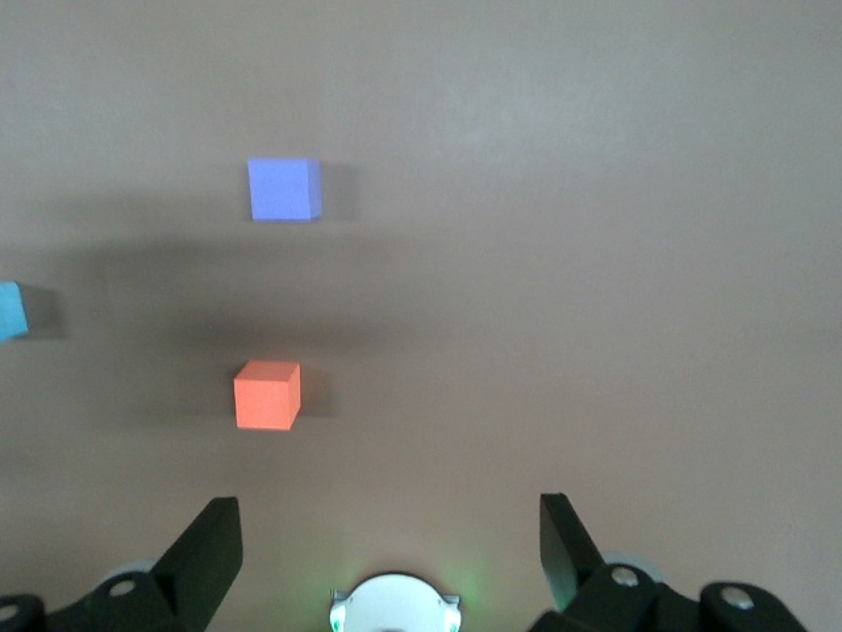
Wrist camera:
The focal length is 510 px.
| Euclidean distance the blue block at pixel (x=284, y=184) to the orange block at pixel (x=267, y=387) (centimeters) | 22.4 |
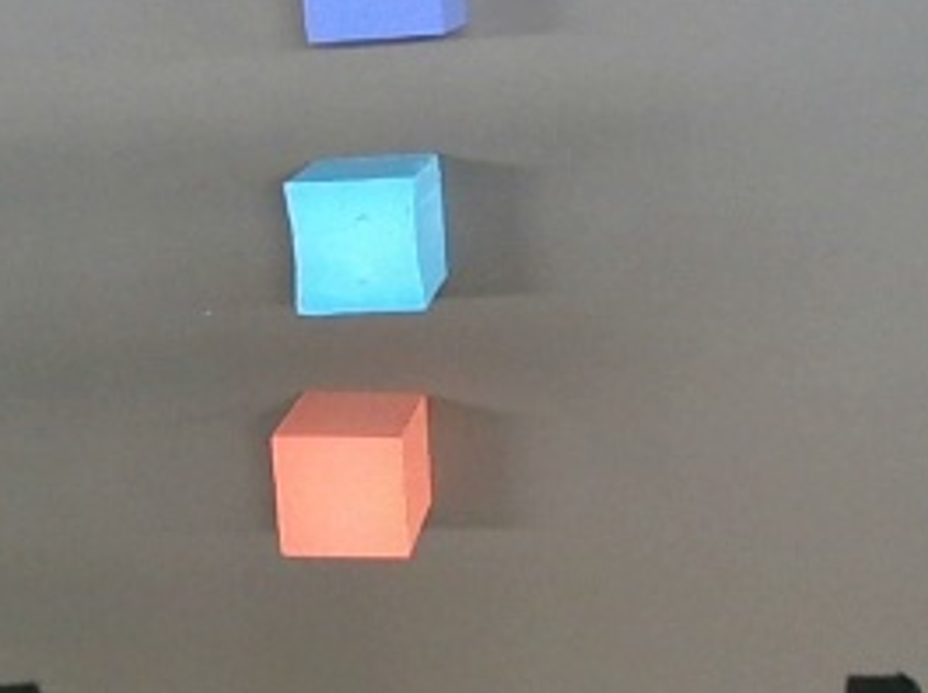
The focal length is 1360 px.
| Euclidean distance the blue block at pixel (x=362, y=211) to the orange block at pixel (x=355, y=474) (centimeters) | 12.4 |
